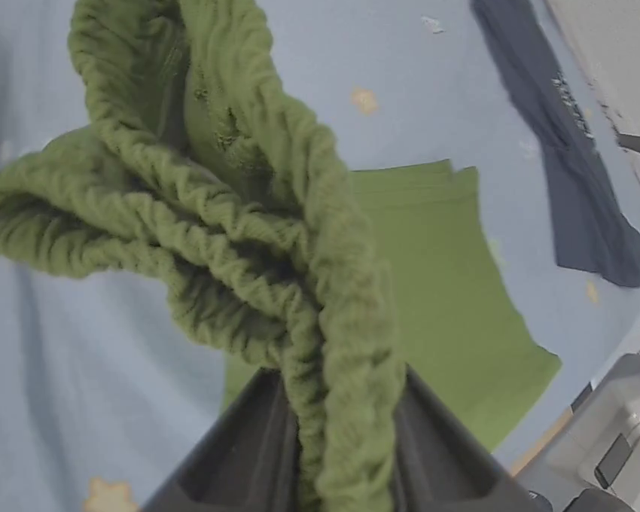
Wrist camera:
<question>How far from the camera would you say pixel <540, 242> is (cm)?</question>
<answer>49.1 centimeters.</answer>
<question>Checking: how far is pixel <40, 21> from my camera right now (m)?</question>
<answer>0.265 meters.</answer>
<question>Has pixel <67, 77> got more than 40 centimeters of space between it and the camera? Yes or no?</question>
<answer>No.</answer>
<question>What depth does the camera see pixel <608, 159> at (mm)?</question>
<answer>663 millimeters.</answer>
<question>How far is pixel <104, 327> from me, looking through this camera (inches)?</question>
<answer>10.2 inches.</answer>
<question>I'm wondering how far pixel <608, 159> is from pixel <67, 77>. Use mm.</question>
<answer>896 millimeters.</answer>
